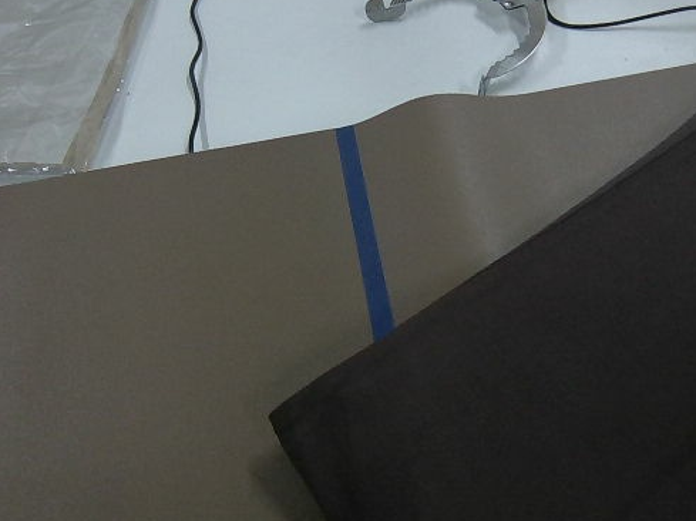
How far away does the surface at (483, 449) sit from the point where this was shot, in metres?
0.248
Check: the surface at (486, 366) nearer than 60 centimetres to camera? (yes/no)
Yes
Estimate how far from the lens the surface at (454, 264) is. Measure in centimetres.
30.6
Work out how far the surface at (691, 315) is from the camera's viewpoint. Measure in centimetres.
26.9
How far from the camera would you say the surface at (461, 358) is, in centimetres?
26.9
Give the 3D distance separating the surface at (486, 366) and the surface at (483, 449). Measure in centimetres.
3.3
